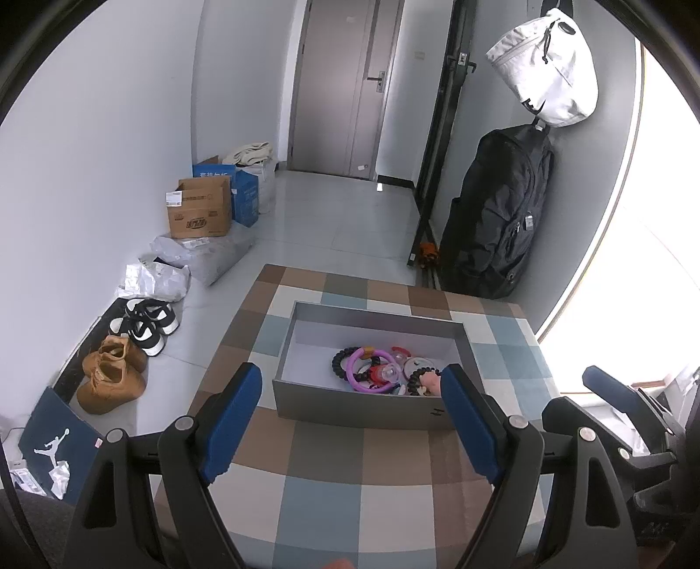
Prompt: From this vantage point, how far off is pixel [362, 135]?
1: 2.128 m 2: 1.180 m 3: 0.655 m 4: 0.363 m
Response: 1: 2.128 m

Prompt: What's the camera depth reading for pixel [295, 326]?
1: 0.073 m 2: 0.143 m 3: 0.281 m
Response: 3: 0.281 m

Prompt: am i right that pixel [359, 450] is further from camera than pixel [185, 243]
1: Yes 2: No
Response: 2: No

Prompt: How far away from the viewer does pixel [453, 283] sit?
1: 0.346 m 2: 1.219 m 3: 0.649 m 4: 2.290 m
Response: 3: 0.649 m

